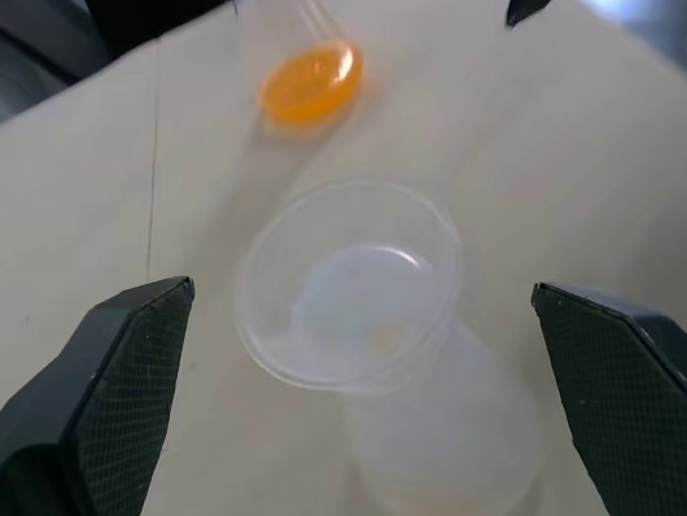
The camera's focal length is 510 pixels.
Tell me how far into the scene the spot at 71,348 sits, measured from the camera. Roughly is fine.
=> ~7 cm
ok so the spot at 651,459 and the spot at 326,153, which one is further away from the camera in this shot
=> the spot at 326,153
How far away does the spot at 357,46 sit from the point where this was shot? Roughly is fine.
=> ~51 cm
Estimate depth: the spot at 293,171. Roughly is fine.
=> ~42 cm
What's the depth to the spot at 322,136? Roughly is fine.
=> ~44 cm
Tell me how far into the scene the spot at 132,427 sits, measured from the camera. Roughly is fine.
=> ~7 cm
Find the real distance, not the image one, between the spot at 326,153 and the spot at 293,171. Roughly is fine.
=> ~3 cm
